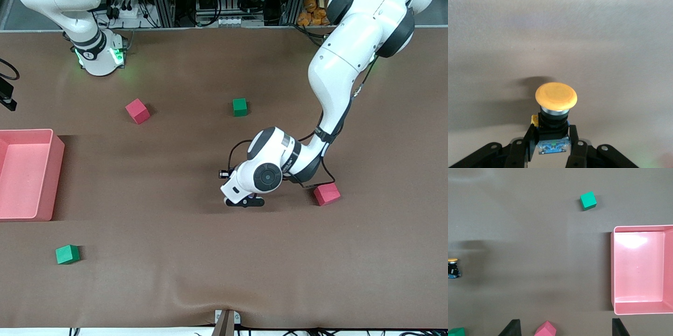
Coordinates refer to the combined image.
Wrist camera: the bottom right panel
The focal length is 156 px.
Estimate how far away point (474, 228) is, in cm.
64.4
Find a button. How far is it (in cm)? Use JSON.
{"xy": [452, 268], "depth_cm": 62.9}
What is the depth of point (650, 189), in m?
0.616
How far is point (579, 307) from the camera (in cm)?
67.1
